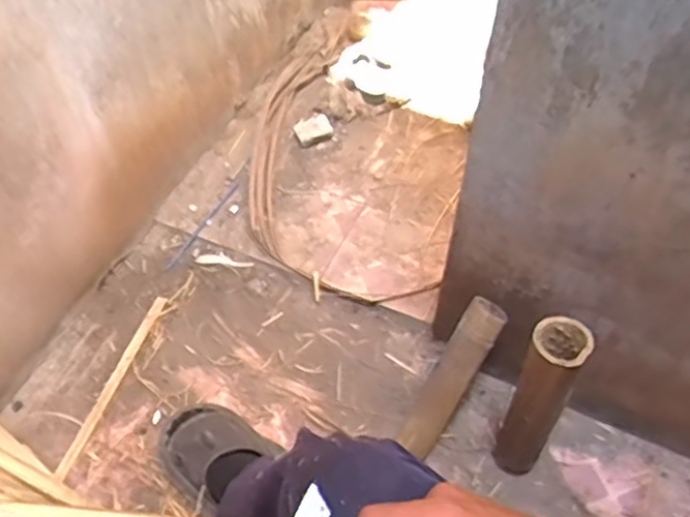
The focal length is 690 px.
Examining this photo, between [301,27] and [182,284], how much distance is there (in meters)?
0.737

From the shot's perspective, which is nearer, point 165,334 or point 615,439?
point 615,439

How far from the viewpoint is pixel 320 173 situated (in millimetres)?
1355

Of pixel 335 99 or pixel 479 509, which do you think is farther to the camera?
pixel 335 99

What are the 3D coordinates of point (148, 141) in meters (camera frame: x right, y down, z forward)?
(-0.342, -0.204, 1.195)

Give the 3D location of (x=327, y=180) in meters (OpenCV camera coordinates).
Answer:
(-0.034, -0.153, 1.344)

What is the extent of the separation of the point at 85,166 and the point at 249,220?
31.4 centimetres

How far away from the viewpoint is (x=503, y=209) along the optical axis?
0.824 m

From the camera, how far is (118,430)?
3.458 feet

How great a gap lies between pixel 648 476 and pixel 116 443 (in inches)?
31.05

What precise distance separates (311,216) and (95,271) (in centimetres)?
39.5

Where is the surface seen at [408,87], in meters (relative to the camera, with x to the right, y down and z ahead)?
(0.137, -0.371, 1.491)

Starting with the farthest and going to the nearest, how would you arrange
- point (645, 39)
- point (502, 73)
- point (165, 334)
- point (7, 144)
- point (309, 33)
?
point (309, 33)
point (165, 334)
point (7, 144)
point (502, 73)
point (645, 39)

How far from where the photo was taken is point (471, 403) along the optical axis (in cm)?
107.0

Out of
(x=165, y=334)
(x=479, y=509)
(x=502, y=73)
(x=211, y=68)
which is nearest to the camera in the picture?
(x=479, y=509)

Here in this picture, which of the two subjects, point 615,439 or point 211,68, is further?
point 211,68

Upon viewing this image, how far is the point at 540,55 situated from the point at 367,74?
89.2 centimetres

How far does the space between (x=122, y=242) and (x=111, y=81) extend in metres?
0.308

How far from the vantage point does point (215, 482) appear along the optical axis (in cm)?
93.2

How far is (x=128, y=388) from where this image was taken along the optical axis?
109.1cm

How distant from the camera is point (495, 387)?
1081mm

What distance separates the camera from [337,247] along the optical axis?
4.062 feet

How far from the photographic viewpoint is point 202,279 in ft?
3.993
